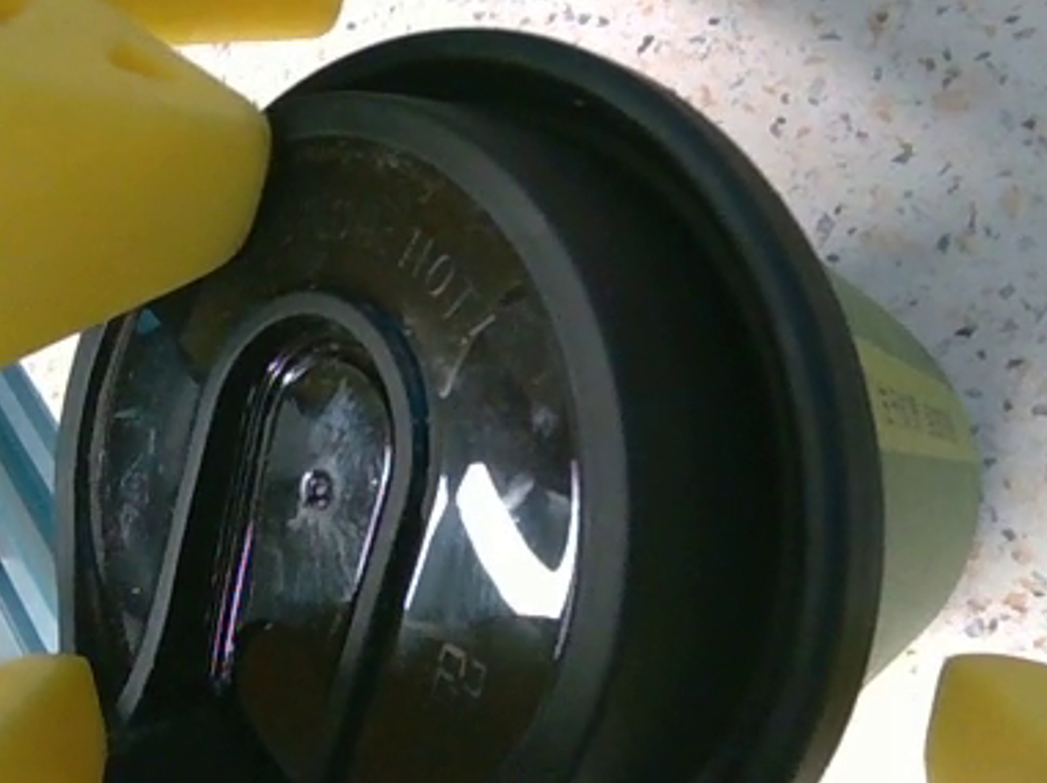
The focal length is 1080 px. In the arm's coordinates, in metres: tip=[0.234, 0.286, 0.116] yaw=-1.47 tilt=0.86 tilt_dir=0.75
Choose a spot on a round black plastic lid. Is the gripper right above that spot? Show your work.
Round black plastic lid: pixel (438, 493)
Spot straight below the gripper: (514, 710)
Gap right in the image: about 0.004 m
Gap up in the image: about 0.019 m
Image right, in the arm's axes = (cos(yaw), sin(yaw)) = (cos(-1.47), sin(-1.47)) = (0.101, -0.995)
Image up, in the arm's axes = (-sin(yaw), cos(yaw)) = (0.995, 0.101)
Move = gap right * image right + gap up * image up = 0.004 * (0.101, -0.995) + 0.019 * (0.995, 0.101) = (0.019, -0.002) m
New position = tip + move = (0.234, 0.286) + (0.019, -0.002) = (0.253, 0.284) m
Length of the move = sqrt(0.019^2 + (-0.002)^2) = 0.019 m
Lined up (within 0.02 m)? 0.019 < 0.02, so yes
